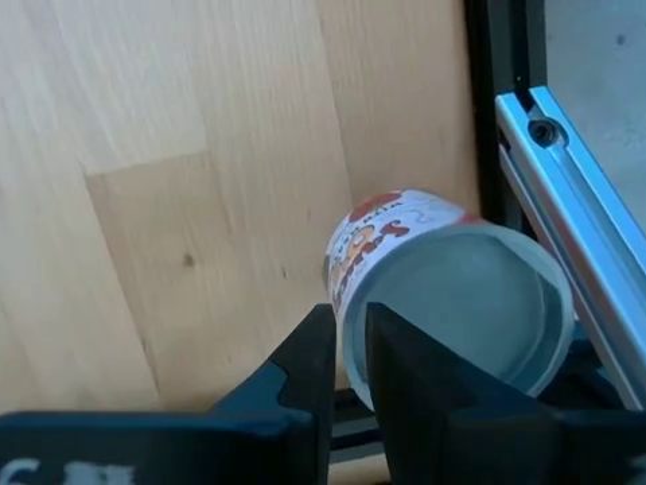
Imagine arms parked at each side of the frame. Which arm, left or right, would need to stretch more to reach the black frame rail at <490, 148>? left
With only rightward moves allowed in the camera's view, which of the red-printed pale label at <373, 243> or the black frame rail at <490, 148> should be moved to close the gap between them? the red-printed pale label
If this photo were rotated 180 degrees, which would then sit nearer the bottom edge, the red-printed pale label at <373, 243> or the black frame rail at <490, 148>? the black frame rail
